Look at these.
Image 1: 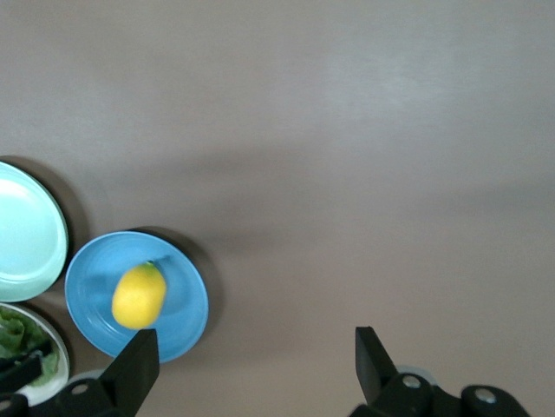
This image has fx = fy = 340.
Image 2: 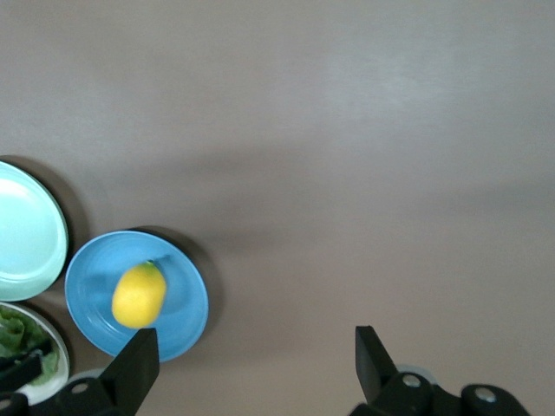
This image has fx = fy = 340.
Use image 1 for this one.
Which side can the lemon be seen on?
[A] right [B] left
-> [B]
